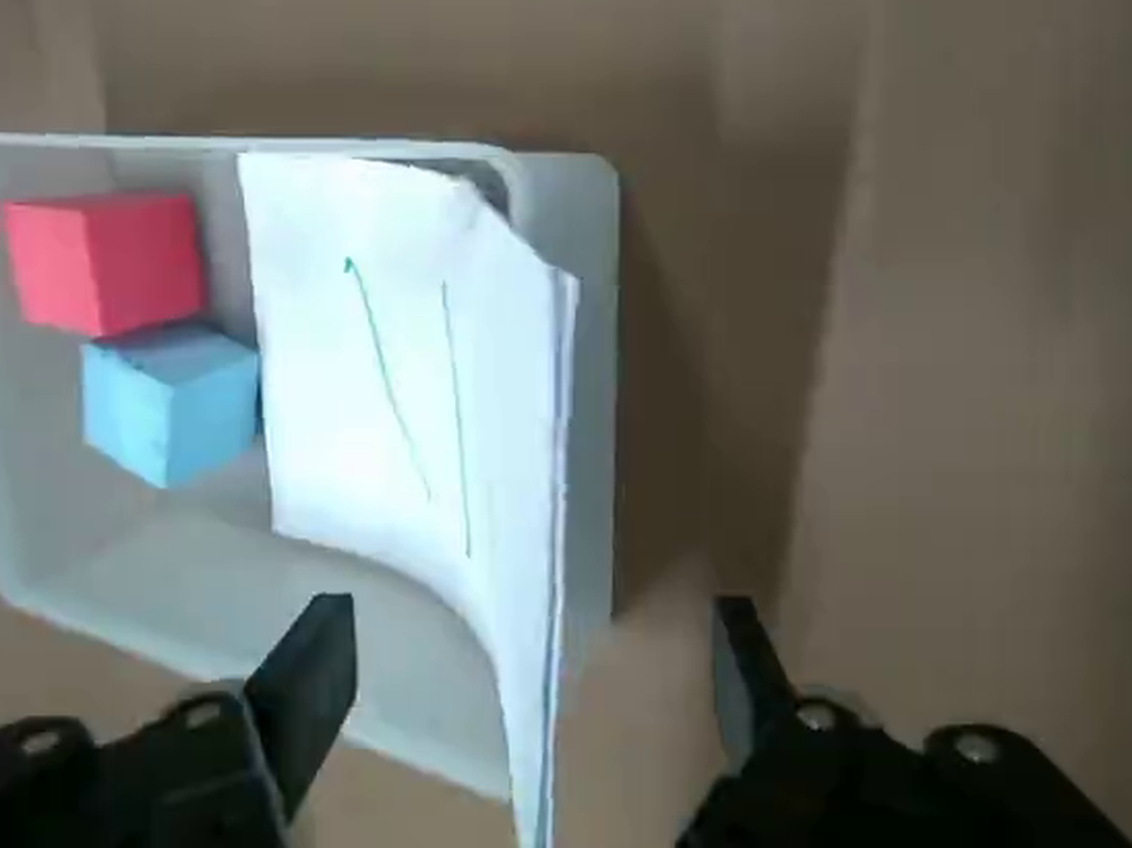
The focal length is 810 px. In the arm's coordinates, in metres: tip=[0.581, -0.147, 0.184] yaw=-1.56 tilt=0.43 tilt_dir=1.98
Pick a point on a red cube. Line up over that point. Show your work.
Red cube: pixel (108, 263)
Where the gripper would land: (748, 366)
Error right in the picture ≈ -0.296 m
Error up in the picture ≈ 0.032 m
Picture right, in the arm's axes = (cos(yaw), sin(yaw)) = (cos(-1.56), sin(-1.56)) = (0.011, -1.000)
Picture up, in the arm's axes = (-sin(yaw), cos(yaw)) = (1.000, 0.011)
Move = error right × picture right + error up × picture up = -0.296 × (0.011, -1.000) + 0.032 × (1.000, 0.011) = (0.029, 0.296) m
Target = tip + move = (0.581, -0.147) + (0.029, 0.296) = (0.610, 0.149) m
Length of the move = √(0.029² + 0.296²) = 0.297 m
Lined up before moving (within 0.02 m)? 0.297 ≥ 0.02, so no
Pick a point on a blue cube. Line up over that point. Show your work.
Blue cube: pixel (172, 391)
Where the gripper would land: (748, 366)
Error right in the picture ≈ -0.259 m
Error up in the picture ≈ -0.026 m
Picture right, in the arm's axes = (cos(yaw), sin(yaw)) = (cos(-1.56), sin(-1.56)) = (0.011, -1.000)
Picture up, in the arm's axes = (-sin(yaw), cos(yaw)) = (1.000, 0.011)
Move = error right × picture right + error up × picture up = -0.259 × (0.011, -1.000) + (-0.026) × (1.000, 0.011) = (-0.029, 0.259) m
Target = tip + move = (0.581, -0.147) + (-0.029, 0.259) = (0.552, 0.112) m
Length of the move = √((-0.029)² + 0.259²) = 0.261 m
Lined up before moving (within 0.02 m)? 0.261 ≥ 0.02, so no
